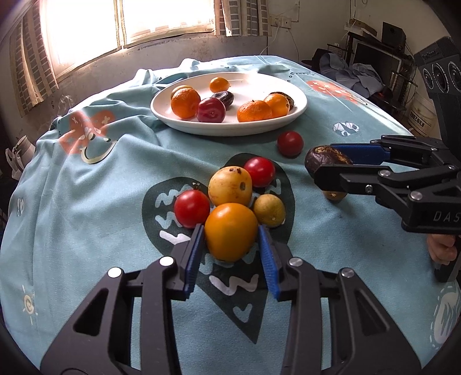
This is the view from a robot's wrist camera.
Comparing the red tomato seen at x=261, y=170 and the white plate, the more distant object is the white plate.
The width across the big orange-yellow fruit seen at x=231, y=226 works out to 36 millimetres.
